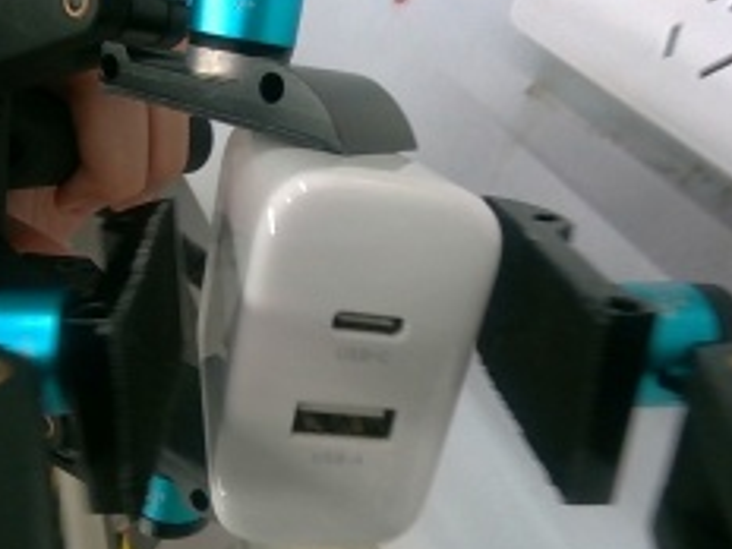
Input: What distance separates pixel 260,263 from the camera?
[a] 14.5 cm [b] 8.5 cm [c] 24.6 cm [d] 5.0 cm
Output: b
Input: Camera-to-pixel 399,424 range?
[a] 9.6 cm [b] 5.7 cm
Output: a
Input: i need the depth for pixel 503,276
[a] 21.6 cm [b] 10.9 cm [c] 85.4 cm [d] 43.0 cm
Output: b
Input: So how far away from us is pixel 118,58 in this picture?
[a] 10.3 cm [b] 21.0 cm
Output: a
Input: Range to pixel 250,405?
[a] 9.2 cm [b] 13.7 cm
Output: a
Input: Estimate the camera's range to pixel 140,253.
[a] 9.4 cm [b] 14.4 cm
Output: a
